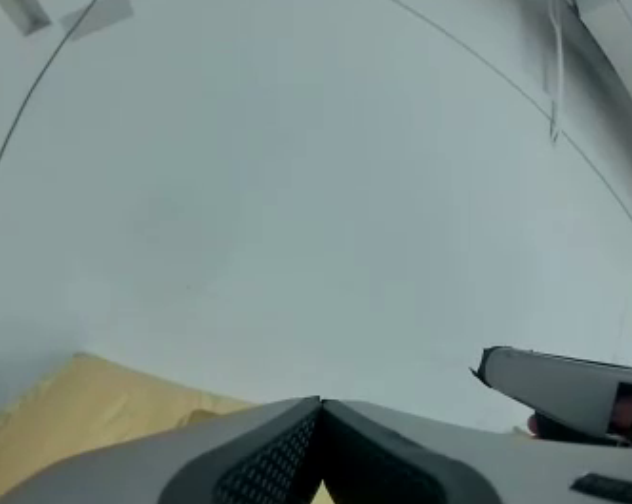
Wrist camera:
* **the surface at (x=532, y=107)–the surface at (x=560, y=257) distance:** 65.5 cm.
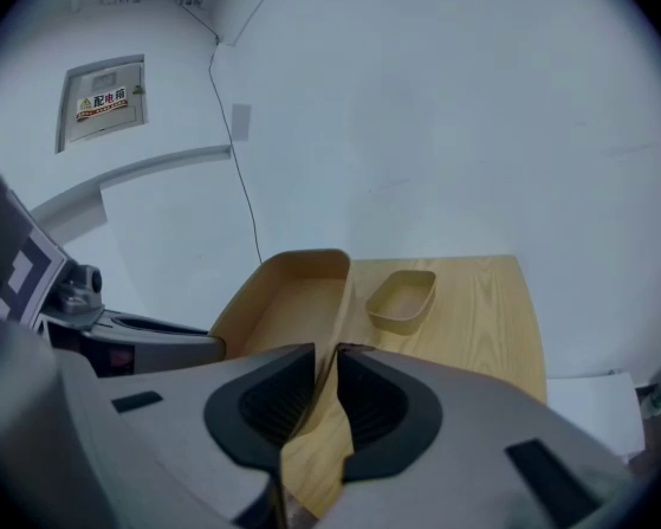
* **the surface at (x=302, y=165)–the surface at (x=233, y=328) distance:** 67.9 cm.
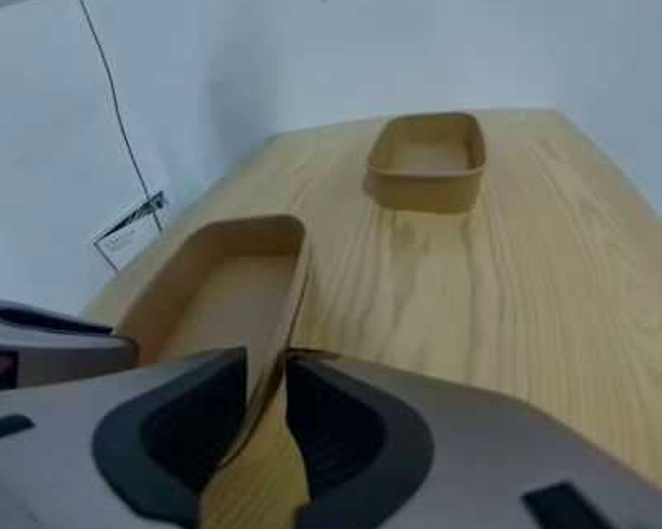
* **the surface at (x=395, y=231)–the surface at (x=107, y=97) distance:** 84.8 cm.
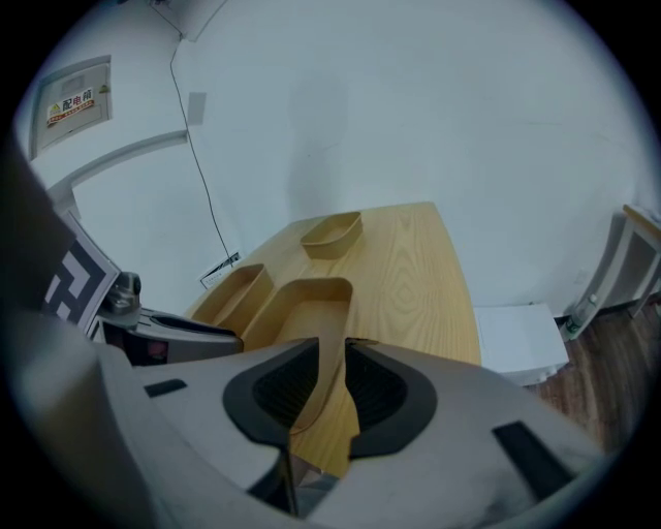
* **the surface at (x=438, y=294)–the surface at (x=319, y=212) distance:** 54.8 cm.
